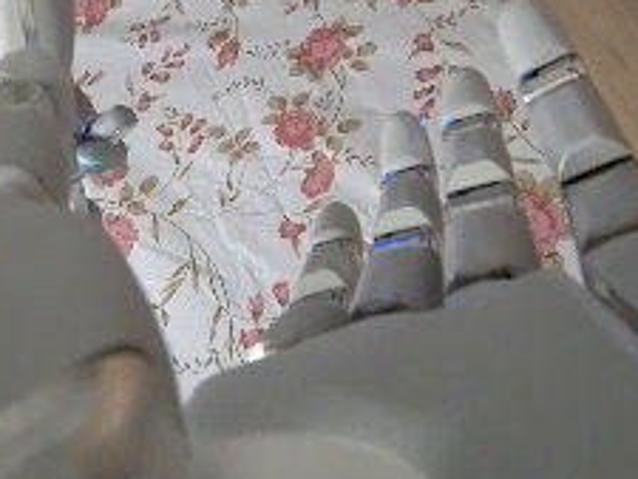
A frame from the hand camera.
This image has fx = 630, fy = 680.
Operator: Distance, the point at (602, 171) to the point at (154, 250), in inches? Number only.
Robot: 23.1
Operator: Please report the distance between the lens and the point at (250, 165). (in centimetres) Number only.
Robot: 67.4
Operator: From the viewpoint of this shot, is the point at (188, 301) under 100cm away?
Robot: Yes.
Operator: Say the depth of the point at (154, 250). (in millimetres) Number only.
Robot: 651
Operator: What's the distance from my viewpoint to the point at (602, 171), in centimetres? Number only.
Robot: 10.6
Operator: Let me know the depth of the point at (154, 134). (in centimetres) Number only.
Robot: 71.3
